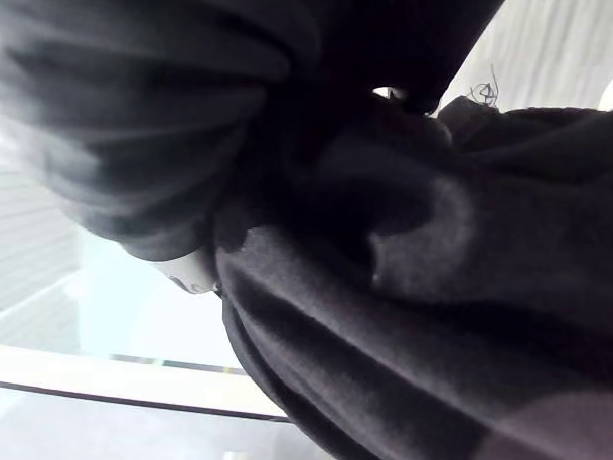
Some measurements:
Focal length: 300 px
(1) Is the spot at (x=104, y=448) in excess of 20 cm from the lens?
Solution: yep
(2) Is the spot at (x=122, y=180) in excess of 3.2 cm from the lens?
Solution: yep
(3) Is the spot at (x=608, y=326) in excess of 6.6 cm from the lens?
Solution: nope
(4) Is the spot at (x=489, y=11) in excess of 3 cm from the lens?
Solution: yep
